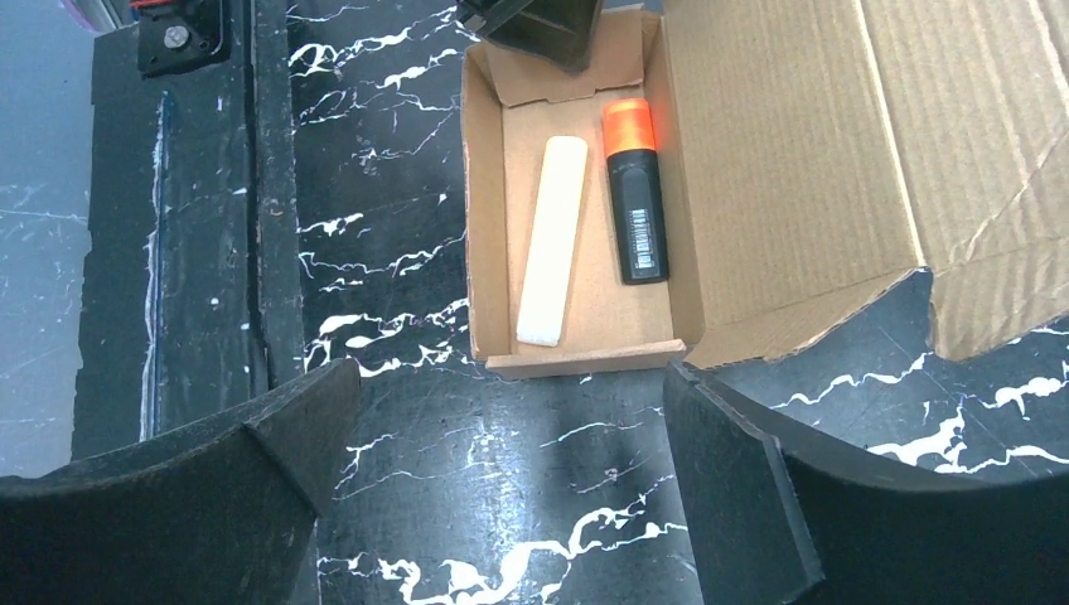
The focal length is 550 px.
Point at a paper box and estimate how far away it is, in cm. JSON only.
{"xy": [862, 116], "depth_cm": 16.5}
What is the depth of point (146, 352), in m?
0.339
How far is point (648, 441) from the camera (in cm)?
27.5
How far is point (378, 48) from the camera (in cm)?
37.3
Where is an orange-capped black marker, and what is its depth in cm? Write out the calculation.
Location: (625, 116)
Opposite edges: (612, 194), (659, 188)
Apparent size = √((659 − 612)² + (194 − 188)²) = 47 px
Actual size ≈ 2.6 cm
Depth = focal length × actual size / apparent size = 550 × 2.6 / 47 = 30.4 cm
